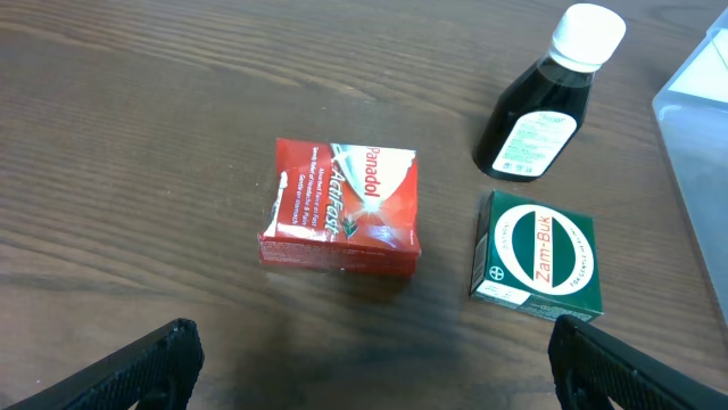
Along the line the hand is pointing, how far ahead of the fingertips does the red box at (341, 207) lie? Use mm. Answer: 105 mm
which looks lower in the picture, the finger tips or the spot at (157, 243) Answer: the finger tips
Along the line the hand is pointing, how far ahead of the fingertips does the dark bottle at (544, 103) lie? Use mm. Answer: 140 mm
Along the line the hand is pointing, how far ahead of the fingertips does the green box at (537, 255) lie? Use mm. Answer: 98 mm
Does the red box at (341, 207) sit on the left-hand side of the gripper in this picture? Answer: yes
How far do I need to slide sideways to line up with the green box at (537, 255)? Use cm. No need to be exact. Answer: 9 cm right
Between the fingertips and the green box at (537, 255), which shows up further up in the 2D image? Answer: the green box at (537, 255)
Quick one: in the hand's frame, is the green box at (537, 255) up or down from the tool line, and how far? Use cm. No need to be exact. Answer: 4 cm down
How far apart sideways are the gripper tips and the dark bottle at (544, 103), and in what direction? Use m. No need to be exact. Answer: 0.10 m right
